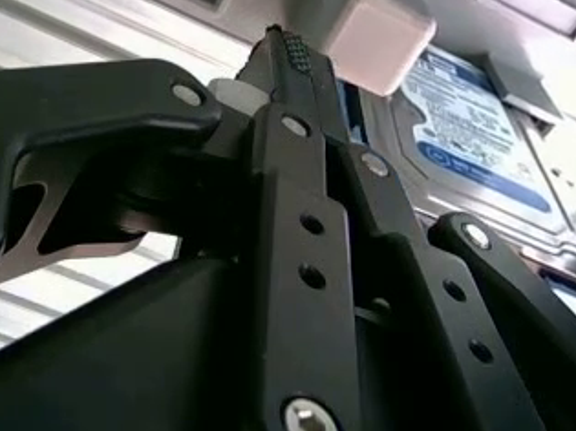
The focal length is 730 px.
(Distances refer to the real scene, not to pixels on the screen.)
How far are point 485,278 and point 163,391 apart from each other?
0.062m

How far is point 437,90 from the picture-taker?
1.014 feet

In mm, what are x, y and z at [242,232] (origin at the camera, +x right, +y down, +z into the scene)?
(-6, 2, 100)

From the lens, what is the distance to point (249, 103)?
0.438ft

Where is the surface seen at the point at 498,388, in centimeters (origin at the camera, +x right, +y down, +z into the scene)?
(2.4, 1.9, 8.6)

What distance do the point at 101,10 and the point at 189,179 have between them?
0.869ft

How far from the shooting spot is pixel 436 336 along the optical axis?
0.091 meters

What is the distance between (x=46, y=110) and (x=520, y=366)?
0.252 feet

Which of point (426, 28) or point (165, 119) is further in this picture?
point (426, 28)

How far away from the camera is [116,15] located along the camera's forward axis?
34.9cm

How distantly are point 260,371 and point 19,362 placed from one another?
0.074 ft

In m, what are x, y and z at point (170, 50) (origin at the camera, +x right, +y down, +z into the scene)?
(-0.060, -0.085, 0.363)

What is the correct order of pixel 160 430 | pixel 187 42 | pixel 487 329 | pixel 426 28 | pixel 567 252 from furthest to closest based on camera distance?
pixel 187 42
pixel 567 252
pixel 426 28
pixel 487 329
pixel 160 430

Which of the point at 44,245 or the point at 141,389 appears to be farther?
the point at 44,245

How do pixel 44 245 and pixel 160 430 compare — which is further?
pixel 44 245

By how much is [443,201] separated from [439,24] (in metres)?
0.140

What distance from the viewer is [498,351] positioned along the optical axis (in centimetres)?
9.4

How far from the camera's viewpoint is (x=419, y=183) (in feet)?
0.794

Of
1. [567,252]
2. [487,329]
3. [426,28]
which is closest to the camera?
[487,329]

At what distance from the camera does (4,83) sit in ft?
0.310

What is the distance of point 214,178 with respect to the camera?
0.114 m

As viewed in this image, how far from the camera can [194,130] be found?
11.0cm

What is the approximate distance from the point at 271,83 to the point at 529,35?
9.76 inches
